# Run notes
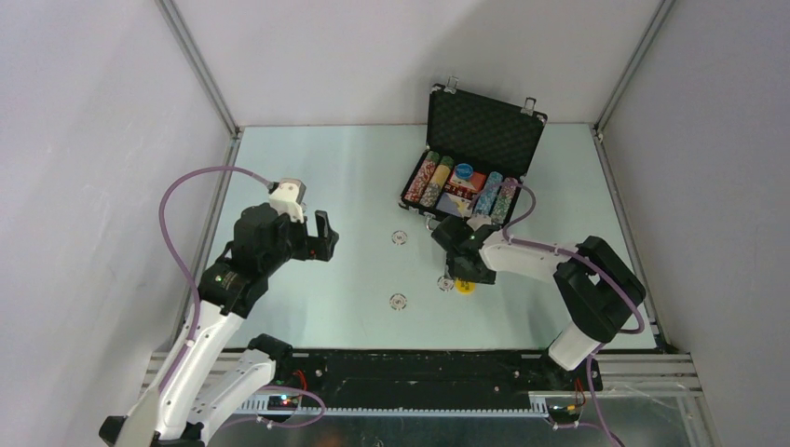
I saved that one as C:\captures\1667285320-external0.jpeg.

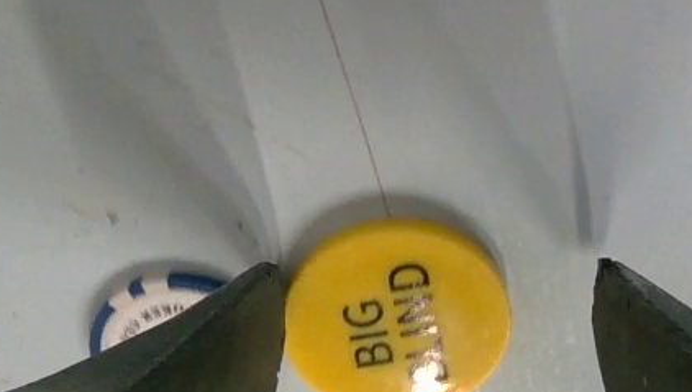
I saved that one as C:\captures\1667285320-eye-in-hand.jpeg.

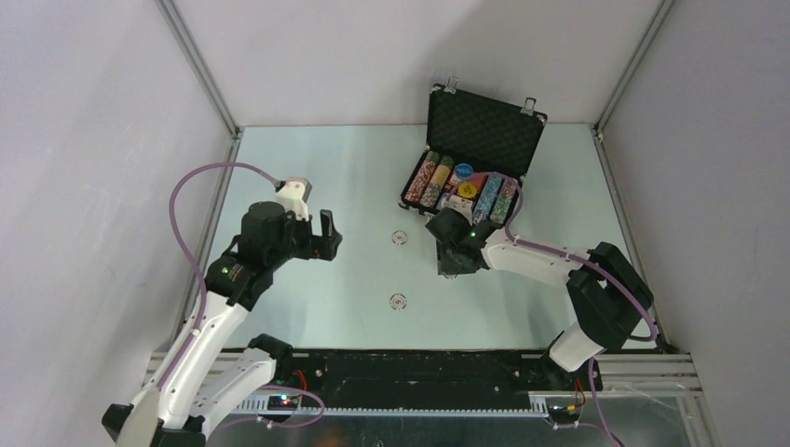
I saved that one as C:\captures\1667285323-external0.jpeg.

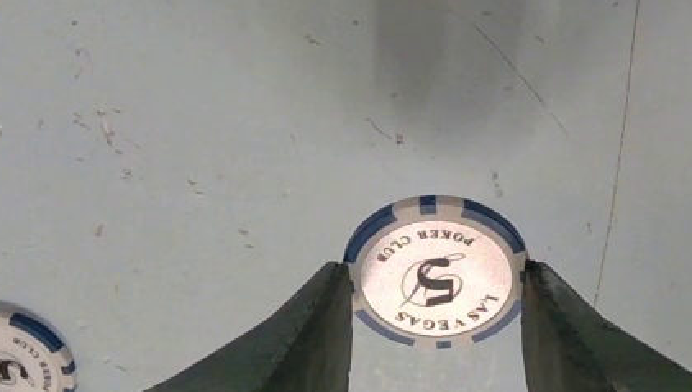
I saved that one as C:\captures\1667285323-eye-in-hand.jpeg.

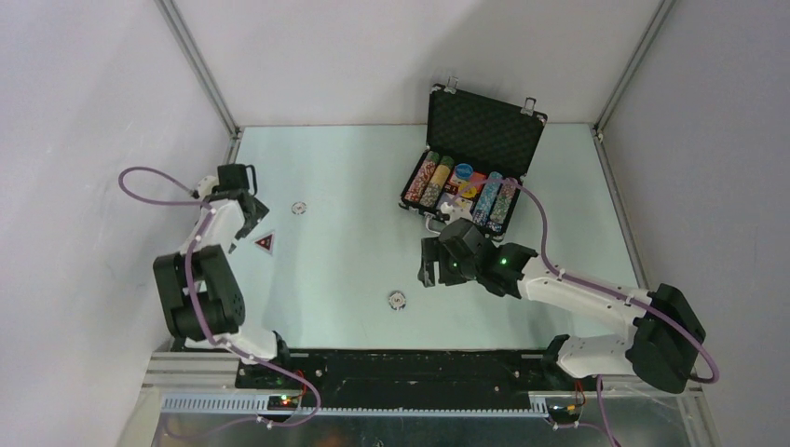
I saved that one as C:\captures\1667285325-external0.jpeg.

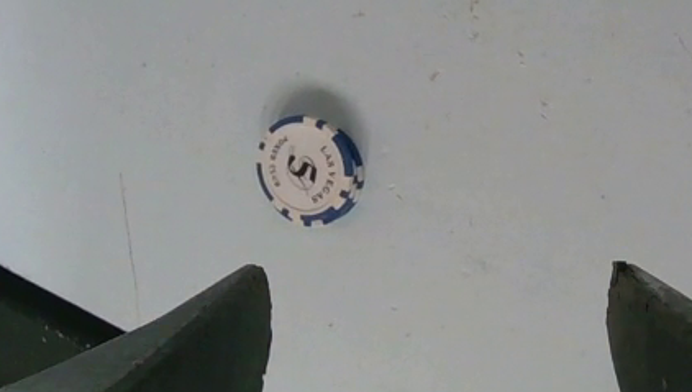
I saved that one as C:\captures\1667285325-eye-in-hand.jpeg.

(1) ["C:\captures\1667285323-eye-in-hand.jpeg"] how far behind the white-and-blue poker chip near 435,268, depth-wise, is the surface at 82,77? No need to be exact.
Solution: 4 cm
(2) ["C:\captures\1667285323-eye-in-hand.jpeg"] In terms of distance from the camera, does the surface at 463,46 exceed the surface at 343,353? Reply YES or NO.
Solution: YES
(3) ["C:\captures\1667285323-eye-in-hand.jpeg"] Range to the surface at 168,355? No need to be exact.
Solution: 22 cm
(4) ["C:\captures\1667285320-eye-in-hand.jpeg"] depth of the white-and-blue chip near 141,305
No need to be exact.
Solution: 16 cm
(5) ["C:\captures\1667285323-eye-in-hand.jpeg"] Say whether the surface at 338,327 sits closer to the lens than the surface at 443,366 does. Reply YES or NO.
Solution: YES
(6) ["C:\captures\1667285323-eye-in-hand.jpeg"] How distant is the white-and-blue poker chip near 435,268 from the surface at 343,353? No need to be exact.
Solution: 3 cm
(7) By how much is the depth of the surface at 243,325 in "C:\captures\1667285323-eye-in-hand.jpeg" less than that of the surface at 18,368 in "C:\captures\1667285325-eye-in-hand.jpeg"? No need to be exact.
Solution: 17 cm
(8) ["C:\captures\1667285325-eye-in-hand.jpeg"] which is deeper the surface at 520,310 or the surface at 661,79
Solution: The surface at 520,310
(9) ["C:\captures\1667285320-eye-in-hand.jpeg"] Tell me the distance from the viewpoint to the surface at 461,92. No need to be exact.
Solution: 13 cm
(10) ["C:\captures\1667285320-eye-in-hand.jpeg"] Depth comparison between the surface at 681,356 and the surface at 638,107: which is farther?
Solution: The surface at 638,107
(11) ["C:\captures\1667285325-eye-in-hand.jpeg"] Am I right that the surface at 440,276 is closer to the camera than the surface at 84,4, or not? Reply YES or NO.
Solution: YES
